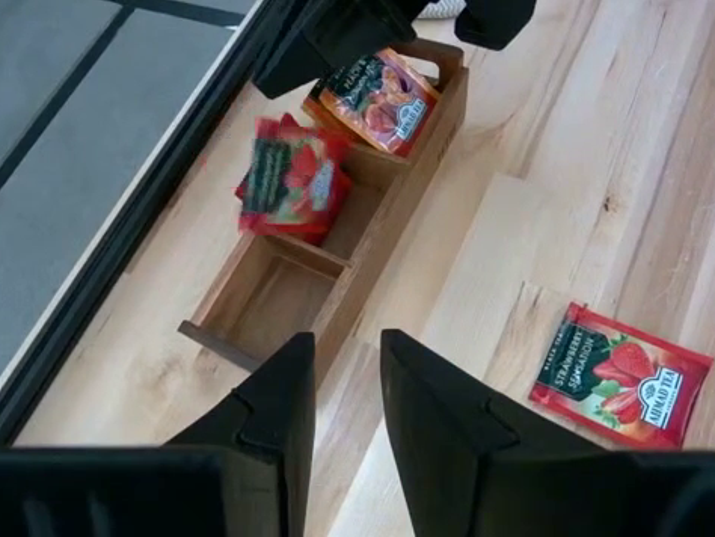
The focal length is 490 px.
(1) In the camera image, which way should you not move to go from the red strawberry sachet located at x=620, y=380 toward the red tea sachet located at x=371, y=101, left or right?
Solution: Right.
(2) If pixels are streamed from the bottom row upward, does the red strawberry sachet located at x=620, y=380 arrive before the red tea sachet located at x=371, y=101?
Solution: Yes.
(3) If this photo were cropped to just its left half, would most of the red strawberry sachet located at x=620, y=380 survive the crop?
Solution: No.
(4) Ranking the objects by how close they appear to the image's bottom edge, closest first, does the red strawberry sachet located at x=620, y=380 rank above the red tea sachet located at x=371, y=101?
Solution: Yes.
